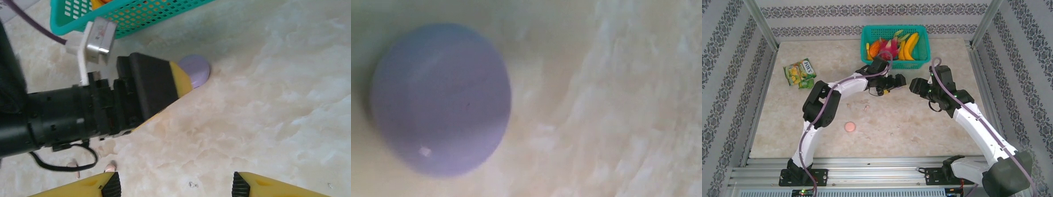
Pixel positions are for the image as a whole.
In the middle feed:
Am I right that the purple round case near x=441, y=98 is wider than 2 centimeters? yes
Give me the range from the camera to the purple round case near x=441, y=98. roughly 4.0 inches
